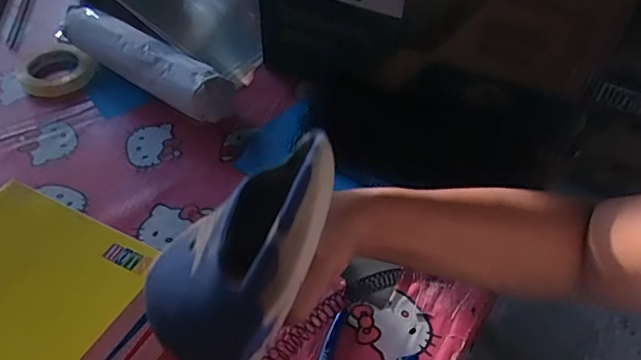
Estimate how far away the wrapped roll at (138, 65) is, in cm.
74.7
